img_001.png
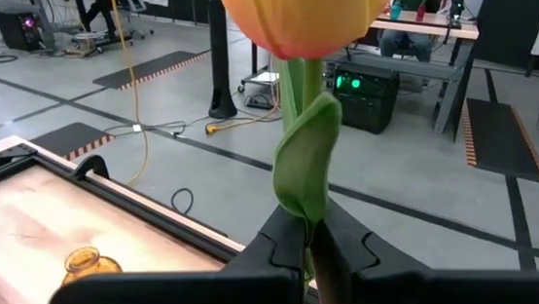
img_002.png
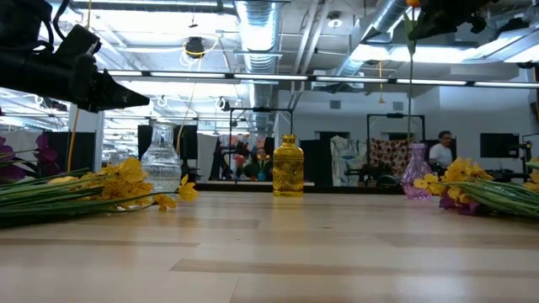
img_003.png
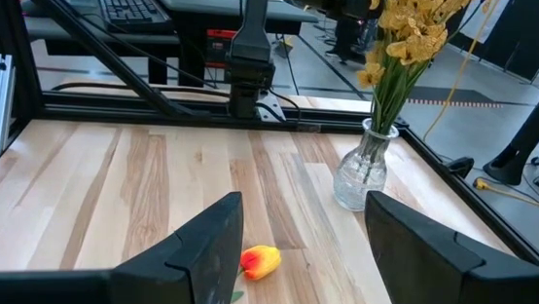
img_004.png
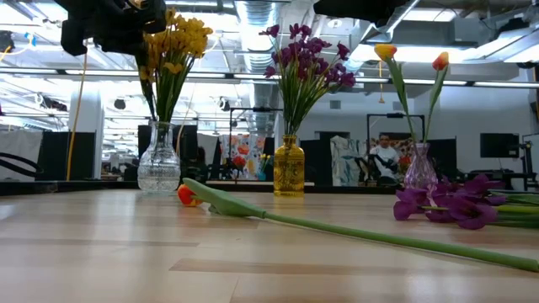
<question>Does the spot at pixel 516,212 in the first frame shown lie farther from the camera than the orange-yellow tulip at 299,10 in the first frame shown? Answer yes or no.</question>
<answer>yes</answer>
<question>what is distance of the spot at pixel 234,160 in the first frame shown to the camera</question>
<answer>2.38 m from the camera.</answer>
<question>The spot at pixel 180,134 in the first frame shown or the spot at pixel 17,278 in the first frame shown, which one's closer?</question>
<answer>Should be the spot at pixel 17,278 in the first frame shown.</answer>
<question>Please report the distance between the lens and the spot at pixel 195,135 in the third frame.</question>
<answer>Looks like 0.59 m.</answer>
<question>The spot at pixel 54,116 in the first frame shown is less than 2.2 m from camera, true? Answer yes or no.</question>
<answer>no</answer>
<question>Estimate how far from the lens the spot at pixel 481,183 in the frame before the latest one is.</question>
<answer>I'd estimate 2.20 m.</answer>
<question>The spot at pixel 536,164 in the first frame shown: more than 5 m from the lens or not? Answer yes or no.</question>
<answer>no</answer>
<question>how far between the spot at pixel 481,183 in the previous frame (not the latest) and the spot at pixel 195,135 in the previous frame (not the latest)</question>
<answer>Around 2.32 m.</answer>
